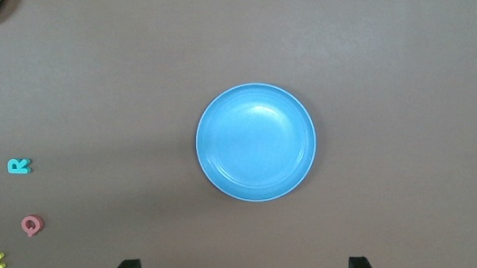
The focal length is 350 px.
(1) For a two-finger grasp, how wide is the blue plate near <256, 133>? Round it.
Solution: Around 20cm, I'd say.
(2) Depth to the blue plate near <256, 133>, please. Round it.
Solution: Its depth is about 59cm.
